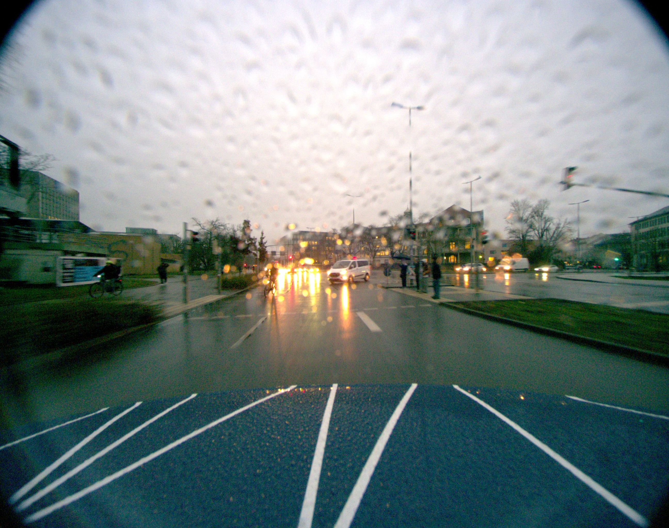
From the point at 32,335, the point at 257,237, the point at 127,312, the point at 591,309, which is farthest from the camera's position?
the point at 257,237

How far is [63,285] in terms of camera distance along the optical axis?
527 inches

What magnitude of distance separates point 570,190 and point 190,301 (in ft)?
65.1

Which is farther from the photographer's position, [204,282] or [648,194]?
[204,282]

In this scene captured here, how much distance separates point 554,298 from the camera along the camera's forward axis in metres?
10.2

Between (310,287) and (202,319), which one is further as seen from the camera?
(310,287)

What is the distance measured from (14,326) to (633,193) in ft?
80.9

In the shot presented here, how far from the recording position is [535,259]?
64075 mm

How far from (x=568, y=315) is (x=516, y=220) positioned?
3343 inches

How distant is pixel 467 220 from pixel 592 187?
74903 mm

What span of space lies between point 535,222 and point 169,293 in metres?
87.4

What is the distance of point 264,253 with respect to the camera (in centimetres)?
3249

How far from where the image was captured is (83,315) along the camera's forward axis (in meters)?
5.37

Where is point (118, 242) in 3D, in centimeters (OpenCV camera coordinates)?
(-3042, -330, 3293)

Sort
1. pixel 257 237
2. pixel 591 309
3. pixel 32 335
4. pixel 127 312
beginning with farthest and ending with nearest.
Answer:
1. pixel 257 237
2. pixel 591 309
3. pixel 127 312
4. pixel 32 335

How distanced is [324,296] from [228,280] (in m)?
8.46

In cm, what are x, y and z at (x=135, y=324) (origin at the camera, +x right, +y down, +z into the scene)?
(-565, 165, 663)

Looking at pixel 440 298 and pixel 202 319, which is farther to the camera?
pixel 440 298

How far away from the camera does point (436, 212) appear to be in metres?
71.9

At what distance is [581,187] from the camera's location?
1254 centimetres

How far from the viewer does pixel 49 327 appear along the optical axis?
4478mm

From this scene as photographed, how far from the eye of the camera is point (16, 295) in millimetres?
11271

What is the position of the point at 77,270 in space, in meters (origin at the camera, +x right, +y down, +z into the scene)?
(-15.65, 0.24, 14.20)
